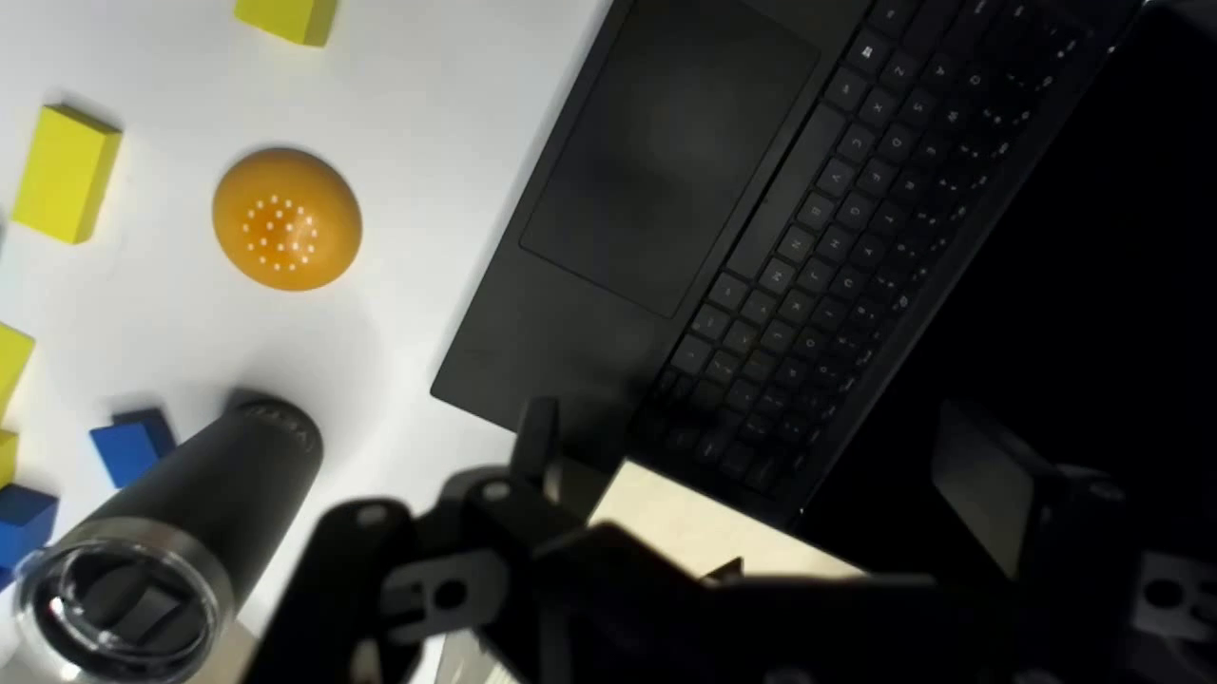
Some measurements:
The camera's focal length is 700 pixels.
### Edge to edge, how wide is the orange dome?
In reality, the orange dome is 6.9 cm wide.

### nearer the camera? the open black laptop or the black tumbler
Comparing the open black laptop and the black tumbler, the smaller distance from the camera belongs to the black tumbler.

